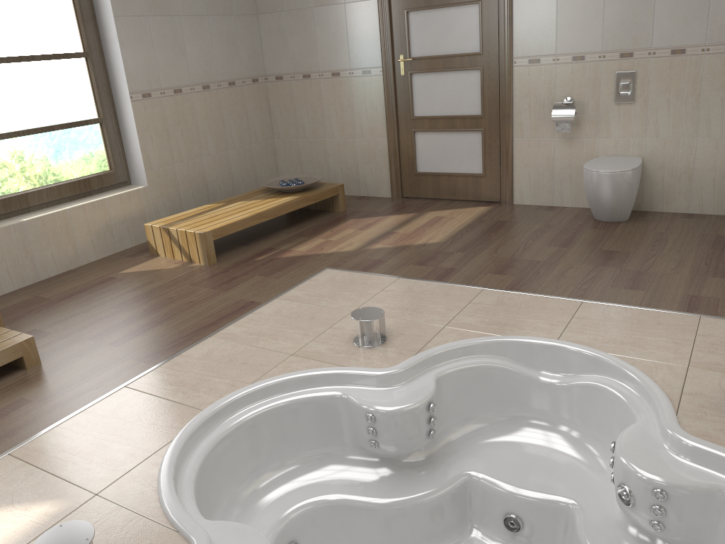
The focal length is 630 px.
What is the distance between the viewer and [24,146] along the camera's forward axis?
405cm

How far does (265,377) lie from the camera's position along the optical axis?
2.57 m

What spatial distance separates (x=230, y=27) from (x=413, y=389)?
392 centimetres

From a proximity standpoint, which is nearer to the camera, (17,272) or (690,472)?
(690,472)

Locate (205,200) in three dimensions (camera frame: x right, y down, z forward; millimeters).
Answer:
(-1295, -593, 5183)

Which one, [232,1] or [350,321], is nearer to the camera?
[350,321]

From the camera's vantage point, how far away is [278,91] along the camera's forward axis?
18.5 ft

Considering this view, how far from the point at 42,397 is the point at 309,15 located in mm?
3834

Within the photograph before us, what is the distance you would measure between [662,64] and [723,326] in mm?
2094

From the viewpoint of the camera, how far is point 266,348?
2819 millimetres

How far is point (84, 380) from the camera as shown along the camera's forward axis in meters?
2.69

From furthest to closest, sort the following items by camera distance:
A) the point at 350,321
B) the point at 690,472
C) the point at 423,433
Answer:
the point at 350,321 → the point at 423,433 → the point at 690,472

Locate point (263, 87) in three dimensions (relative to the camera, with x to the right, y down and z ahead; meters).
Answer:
(-0.89, -1.66, 5.64)

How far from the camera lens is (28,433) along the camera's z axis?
7.63ft

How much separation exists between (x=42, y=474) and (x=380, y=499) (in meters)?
1.19

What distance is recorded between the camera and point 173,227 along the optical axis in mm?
4172

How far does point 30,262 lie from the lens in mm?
3968

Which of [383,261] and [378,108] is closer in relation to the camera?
[383,261]

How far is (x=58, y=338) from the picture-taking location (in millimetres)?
3127

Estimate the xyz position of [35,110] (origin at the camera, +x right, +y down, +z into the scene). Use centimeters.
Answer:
(-213, -105, 409)

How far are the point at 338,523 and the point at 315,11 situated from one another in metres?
4.15

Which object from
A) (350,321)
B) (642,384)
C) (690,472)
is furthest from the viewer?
(350,321)

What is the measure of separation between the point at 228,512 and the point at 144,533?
0.58 metres
